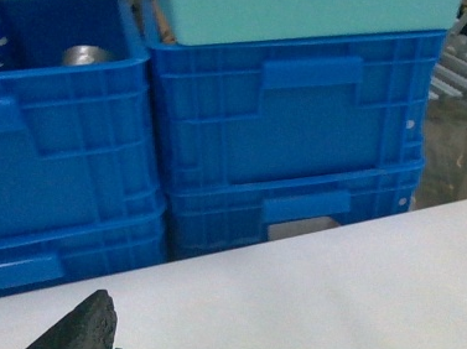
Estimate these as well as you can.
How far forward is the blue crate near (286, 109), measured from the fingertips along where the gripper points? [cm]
Approx. 42.7 centimeters.

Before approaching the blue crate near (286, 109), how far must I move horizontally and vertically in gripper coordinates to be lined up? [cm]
Left 0.1 centimeters, down 11.8 centimeters.

